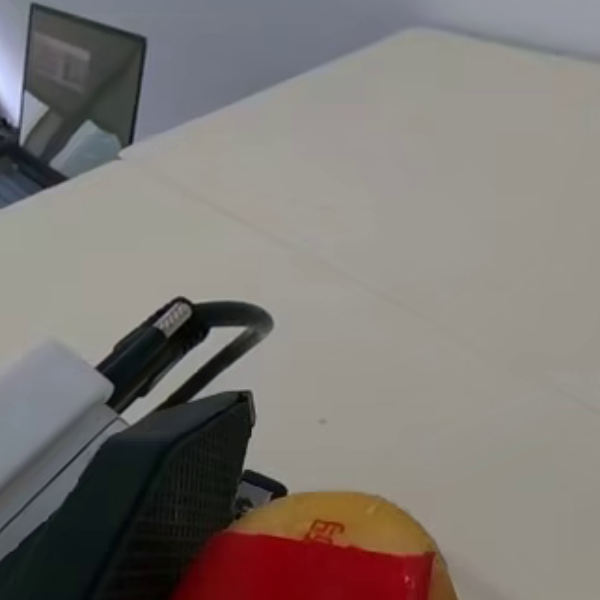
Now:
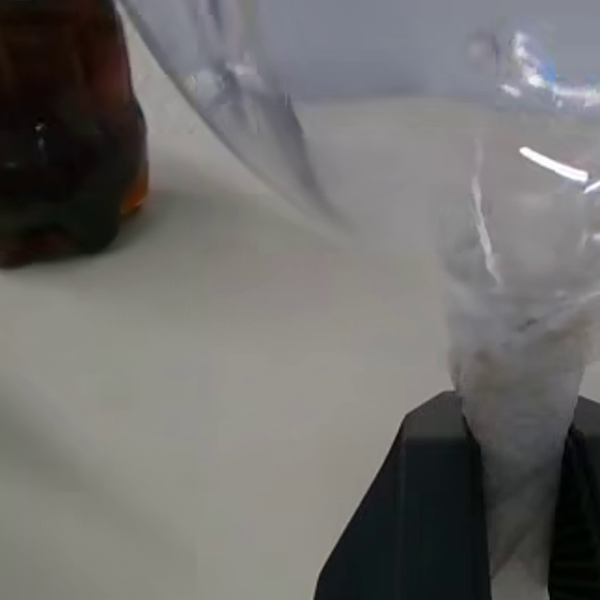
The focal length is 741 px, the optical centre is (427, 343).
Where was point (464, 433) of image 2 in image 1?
on the gripper
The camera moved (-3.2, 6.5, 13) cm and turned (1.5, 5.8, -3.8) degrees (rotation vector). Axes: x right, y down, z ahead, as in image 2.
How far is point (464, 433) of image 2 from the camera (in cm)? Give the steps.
In image 1: it moves with the camera, so can't triangulate
Depth by eye ~ 7.5 cm
